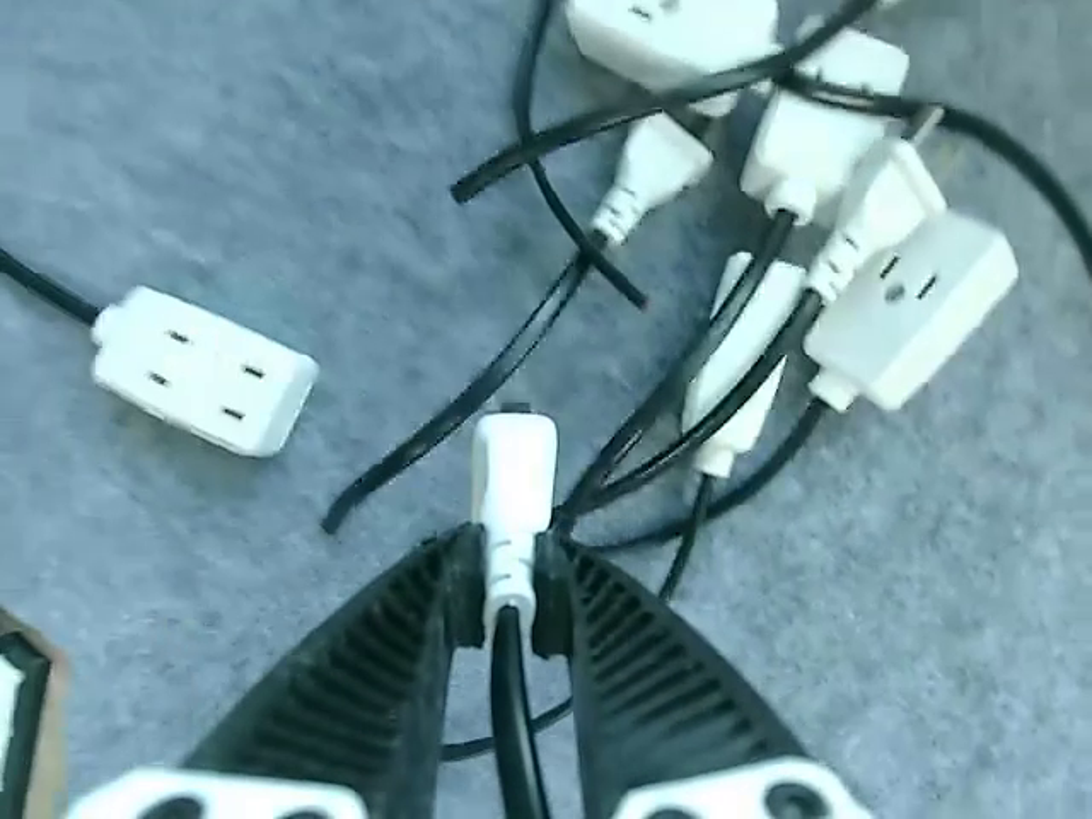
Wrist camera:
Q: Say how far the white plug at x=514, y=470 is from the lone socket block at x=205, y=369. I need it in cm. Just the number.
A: 11.1
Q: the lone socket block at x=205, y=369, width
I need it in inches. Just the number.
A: 1.2
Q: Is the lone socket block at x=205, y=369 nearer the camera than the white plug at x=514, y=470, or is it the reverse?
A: white plug
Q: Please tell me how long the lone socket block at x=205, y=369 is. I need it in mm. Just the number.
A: 58
